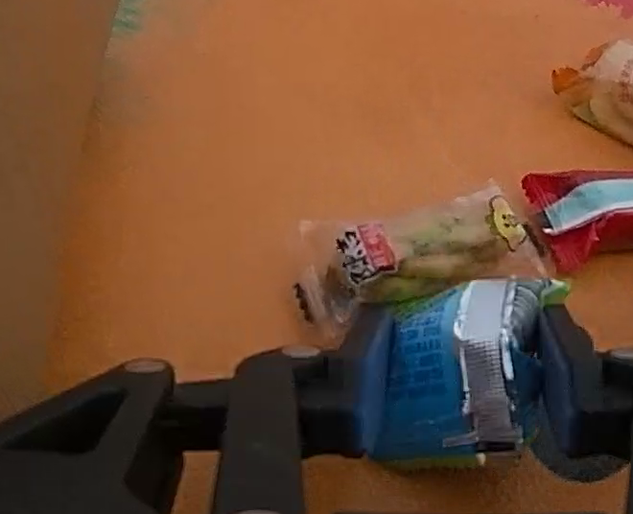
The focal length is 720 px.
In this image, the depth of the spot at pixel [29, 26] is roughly 12.6 centimetres.
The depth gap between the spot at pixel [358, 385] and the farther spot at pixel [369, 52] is 15.5 centimetres.
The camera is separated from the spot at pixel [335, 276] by 18.1 centimetres.
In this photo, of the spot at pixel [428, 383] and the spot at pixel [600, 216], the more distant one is the spot at pixel [600, 216].
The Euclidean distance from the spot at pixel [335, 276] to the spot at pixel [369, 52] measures 11.6 centimetres.
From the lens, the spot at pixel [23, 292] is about 12.8 centimetres away.
